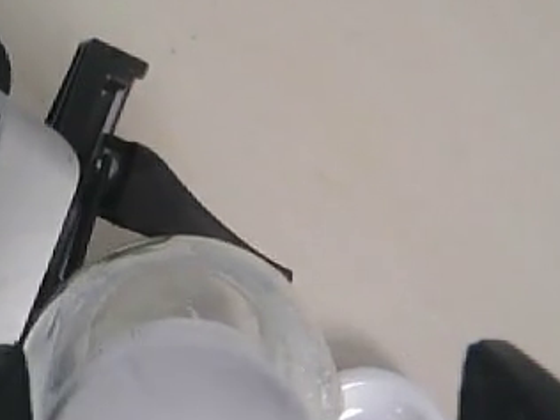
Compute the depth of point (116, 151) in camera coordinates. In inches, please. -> approximately 10 inches
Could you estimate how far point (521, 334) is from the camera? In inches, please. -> approximately 15 inches
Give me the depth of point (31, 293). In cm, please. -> approximately 19 centimetres
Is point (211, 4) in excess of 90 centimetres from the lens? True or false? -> false
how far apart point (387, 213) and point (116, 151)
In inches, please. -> approximately 6 inches
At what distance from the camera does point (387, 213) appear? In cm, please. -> approximately 38 centimetres
